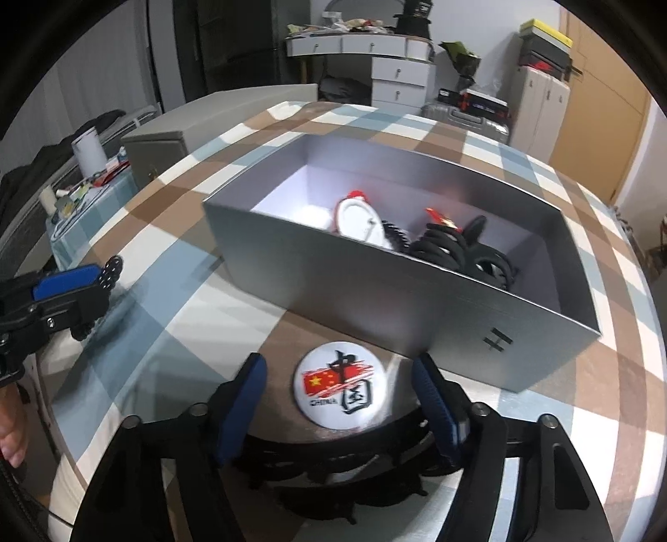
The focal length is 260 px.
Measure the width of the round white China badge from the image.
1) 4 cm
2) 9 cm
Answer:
1)
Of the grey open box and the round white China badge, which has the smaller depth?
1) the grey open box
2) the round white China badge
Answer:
1)
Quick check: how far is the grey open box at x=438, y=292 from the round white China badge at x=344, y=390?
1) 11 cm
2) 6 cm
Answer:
2)
